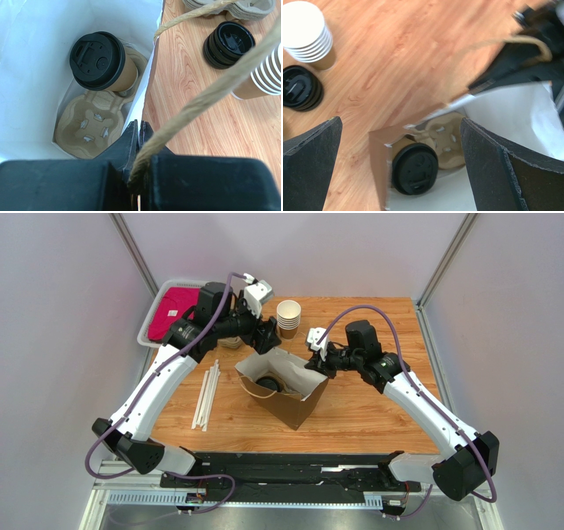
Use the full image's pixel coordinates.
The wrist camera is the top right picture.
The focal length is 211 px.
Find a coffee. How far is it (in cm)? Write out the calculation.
Pixel: (415, 168)
Edge pixels: (410, 194), (419, 142)
Apparent span = √((419 − 410)² + (194 − 142)²) = 53 px
Physical span ≈ 8.5 cm
Depth = focal length × physical span / apparent span = 211 × 8.5 / 53 = 33.8 cm
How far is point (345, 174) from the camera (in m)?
0.455
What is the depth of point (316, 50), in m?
0.393
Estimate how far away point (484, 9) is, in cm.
56.7
